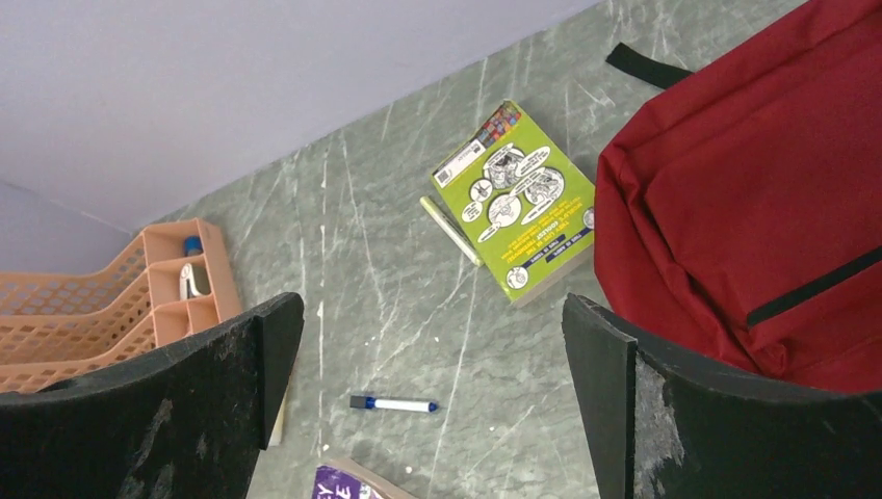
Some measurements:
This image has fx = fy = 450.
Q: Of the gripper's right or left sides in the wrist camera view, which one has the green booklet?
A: Right
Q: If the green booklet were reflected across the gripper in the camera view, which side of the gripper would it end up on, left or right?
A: Left
